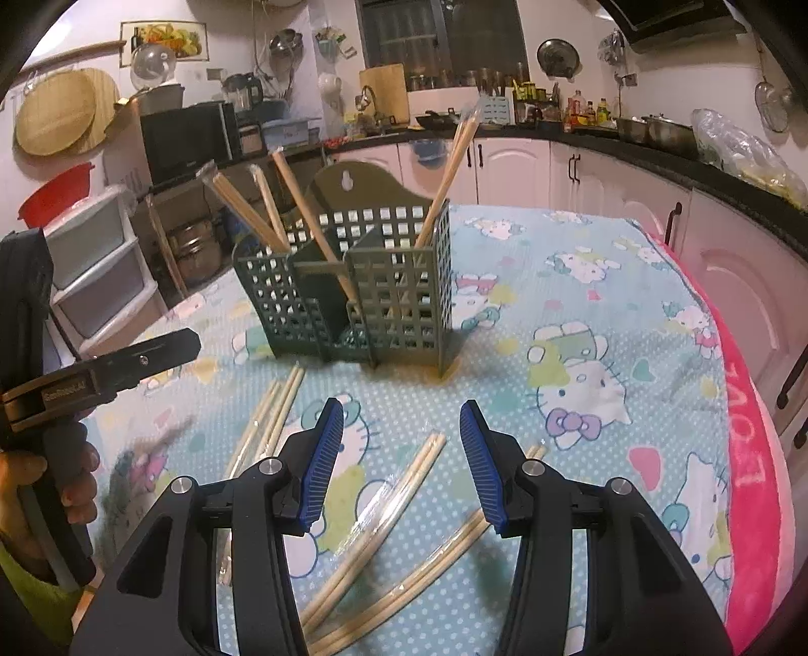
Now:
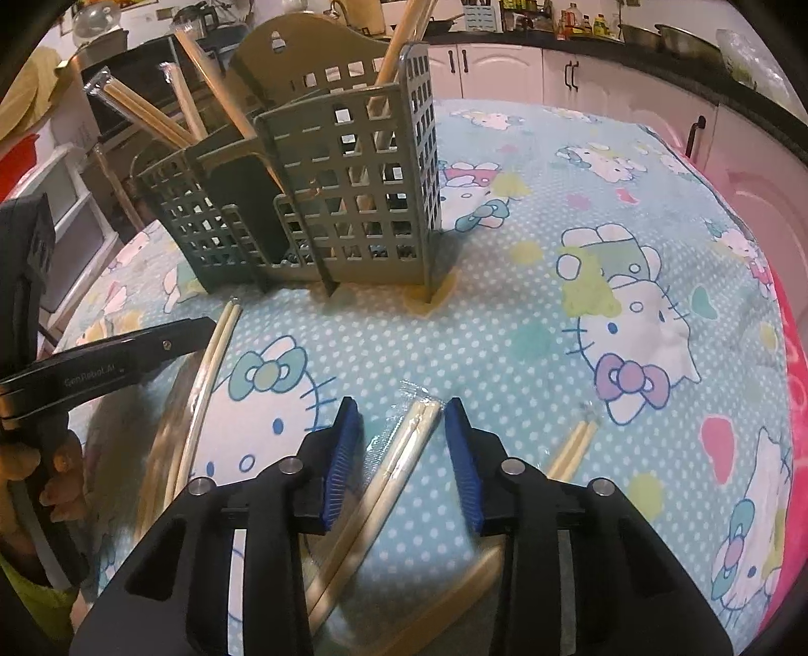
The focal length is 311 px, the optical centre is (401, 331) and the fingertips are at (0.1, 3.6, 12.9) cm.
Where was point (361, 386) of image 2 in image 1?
[397, 425]
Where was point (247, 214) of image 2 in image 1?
[322, 306]
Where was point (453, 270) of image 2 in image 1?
[458, 357]
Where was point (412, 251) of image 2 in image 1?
[432, 344]
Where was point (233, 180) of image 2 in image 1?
[315, 282]
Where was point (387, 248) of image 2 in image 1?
[416, 341]
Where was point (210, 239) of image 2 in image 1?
[289, 319]
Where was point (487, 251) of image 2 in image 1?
[481, 345]
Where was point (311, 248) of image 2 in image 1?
[366, 336]
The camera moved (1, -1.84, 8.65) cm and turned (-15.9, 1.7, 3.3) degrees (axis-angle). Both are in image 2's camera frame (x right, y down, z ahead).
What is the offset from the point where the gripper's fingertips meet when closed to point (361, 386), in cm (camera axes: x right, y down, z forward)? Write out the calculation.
In image 1: (397, 425)
Lens distortion: too large to triangulate
Depth by eye ≈ 13.6 cm
Right of the camera = (x − centre x) × depth / focal length = (361 − 401) × 13.6 / 311 = -1.7 cm
Down from the camera = (y − centre y) × depth / focal length = (386 − 331) × 13.6 / 311 = 2.4 cm
From the fingertips = (right, down, depth) − fingertips = (-1.7, 2.4, 13.6) − (0.1, 3.6, 12.9) = (-1.8, -1.2, 0.7) cm
Is that point where the fingertips would close? maybe
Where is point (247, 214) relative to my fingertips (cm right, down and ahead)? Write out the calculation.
In image 1: (322, 306)
Lens distortion: too large to triangulate
Depth by eye ≈ 14.9 cm
Right of the camera ≈ -8.6 cm
Down from the camera ≈ -6.5 cm
From the fingertips = (right, down, depth) − fingertips = (-8.6, -6.5, 14.9) − (0.1, 3.6, 12.9) = (-8.7, -10.1, 2.0) cm
Is that point where the fingertips would close? no
